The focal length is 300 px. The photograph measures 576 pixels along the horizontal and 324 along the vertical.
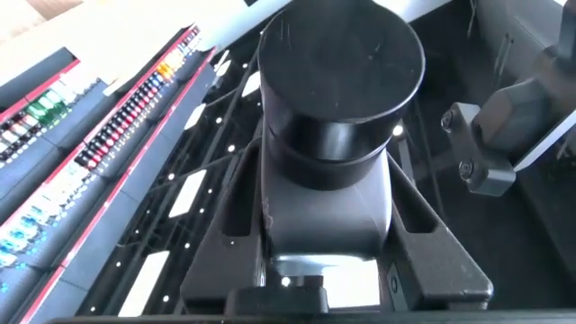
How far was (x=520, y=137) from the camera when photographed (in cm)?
25.7

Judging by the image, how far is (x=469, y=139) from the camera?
284 millimetres

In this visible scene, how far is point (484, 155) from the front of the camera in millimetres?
266

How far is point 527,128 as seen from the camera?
251mm

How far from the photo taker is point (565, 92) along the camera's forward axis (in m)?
0.233

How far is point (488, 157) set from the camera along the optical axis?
263 mm

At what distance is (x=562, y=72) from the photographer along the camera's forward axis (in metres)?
0.238

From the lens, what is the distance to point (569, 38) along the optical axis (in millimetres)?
225
